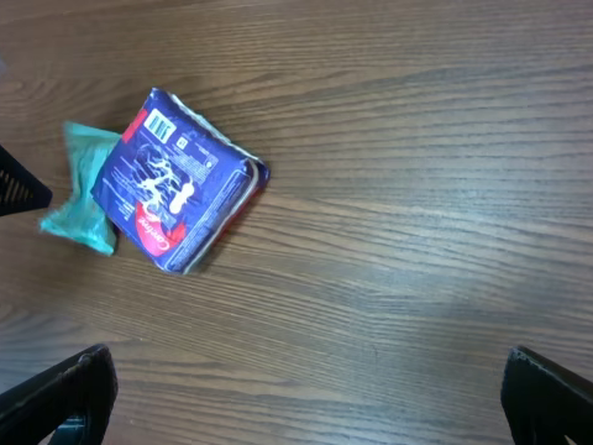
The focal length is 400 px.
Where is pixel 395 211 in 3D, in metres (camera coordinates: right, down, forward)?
(0.084, -0.009, 0.336)

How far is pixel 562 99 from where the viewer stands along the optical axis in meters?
0.298

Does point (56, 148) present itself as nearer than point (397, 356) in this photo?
No

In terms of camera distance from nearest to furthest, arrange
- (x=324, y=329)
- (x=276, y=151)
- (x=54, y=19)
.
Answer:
1. (x=324, y=329)
2. (x=276, y=151)
3. (x=54, y=19)

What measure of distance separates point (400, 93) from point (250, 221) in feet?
0.590

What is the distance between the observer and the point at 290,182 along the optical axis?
1.227ft

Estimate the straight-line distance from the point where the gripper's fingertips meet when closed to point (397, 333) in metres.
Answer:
0.251

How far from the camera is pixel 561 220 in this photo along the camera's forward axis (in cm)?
29.1

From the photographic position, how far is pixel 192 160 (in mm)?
344

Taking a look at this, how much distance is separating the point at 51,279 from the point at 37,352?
0.085 meters

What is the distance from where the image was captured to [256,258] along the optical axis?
1.244 feet

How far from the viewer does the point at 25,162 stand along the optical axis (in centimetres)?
51.2

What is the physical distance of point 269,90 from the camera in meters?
0.393

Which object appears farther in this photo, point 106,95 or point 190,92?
point 106,95

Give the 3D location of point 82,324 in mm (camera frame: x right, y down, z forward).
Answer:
(-238, 113, 450)

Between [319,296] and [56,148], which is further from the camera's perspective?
[56,148]

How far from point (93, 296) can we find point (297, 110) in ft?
0.990

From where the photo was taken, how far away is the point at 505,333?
297 millimetres

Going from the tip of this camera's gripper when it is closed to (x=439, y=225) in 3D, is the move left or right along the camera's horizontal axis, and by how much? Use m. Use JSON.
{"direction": "right", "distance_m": 0.114}

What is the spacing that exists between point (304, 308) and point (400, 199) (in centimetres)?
12.7

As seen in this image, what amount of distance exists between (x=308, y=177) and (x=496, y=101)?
16.8 cm

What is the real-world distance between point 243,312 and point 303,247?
0.276 ft

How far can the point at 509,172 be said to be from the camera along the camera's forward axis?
1.007ft

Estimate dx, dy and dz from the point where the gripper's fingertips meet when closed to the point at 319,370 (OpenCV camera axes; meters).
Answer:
(0.018, 0.093, 0.251)

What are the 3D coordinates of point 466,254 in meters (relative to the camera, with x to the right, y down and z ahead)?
(0.134, 0.025, 0.313)

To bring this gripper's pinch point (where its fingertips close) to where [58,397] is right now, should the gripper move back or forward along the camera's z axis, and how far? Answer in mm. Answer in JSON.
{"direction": "back", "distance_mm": 19}

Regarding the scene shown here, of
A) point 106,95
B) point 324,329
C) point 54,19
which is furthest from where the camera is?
point 54,19
